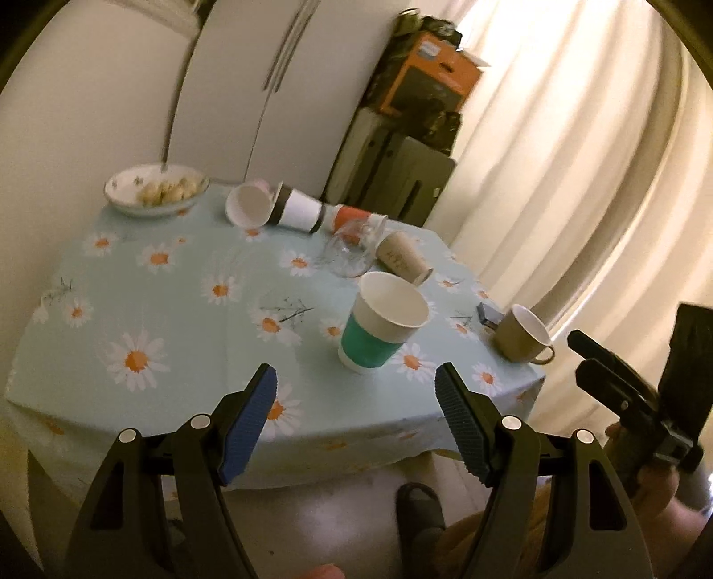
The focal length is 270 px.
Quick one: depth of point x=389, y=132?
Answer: 113.9cm
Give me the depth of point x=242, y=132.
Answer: 123.0cm
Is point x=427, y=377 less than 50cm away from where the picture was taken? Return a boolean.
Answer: true
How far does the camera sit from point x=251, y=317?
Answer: 28.7cm
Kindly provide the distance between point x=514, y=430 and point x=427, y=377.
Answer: 26.7cm
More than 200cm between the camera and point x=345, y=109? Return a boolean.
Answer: false
